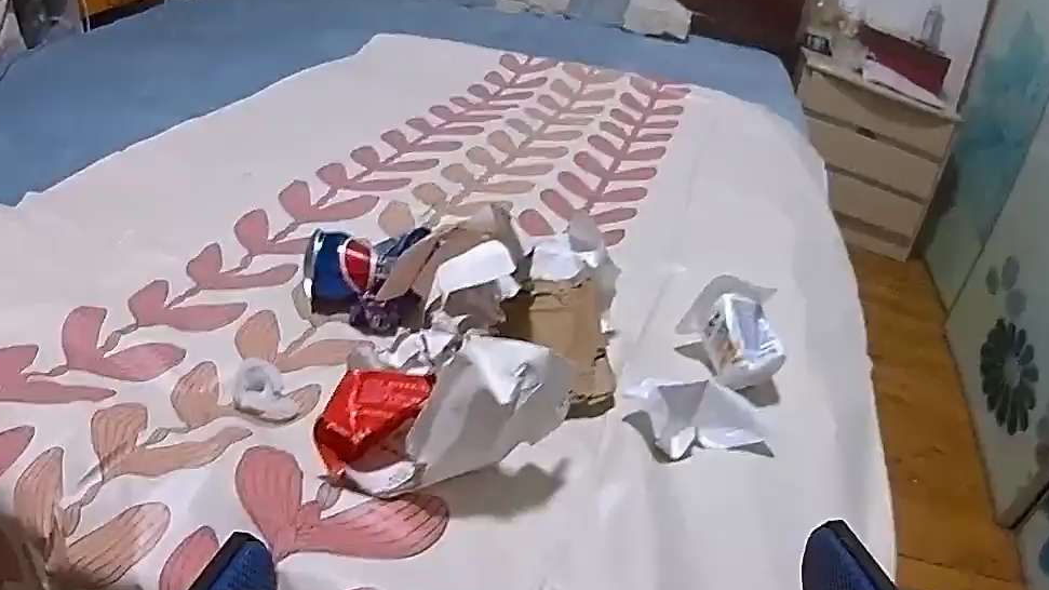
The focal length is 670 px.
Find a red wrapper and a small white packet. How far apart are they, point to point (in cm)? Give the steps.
Red wrapper: at (371, 404), depth ≈ 30.1 cm
Small white packet: at (742, 351), depth ≈ 42.0 cm
Gap in the image plane ≈ 21.2 cm
Depth gap = 42.0 − 30.1 = 11.9 cm
Straight-line distance = √(gap in the image plane² + depth gap²) = √(21.2² + 11.9²) = 24.3 cm
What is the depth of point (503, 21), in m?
1.48
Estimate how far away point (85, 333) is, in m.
0.40
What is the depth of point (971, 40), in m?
1.65
